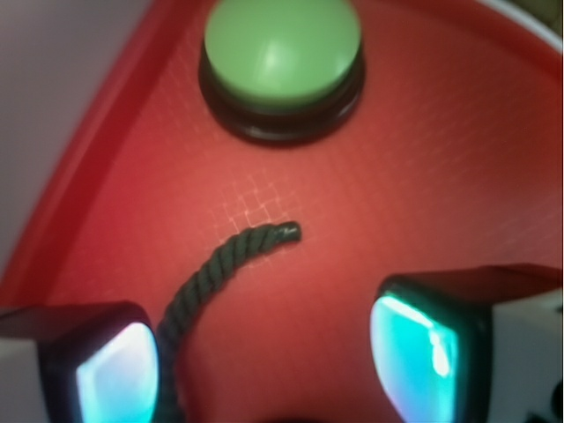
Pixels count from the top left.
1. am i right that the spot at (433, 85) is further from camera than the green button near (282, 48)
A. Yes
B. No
A
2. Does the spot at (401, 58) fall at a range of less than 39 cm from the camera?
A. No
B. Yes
B
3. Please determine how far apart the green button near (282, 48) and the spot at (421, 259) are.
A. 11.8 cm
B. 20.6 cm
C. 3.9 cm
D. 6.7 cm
A
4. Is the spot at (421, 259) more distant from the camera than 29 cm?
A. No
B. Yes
A
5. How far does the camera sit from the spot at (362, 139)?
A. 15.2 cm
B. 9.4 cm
A
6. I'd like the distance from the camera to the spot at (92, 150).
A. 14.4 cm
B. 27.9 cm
A
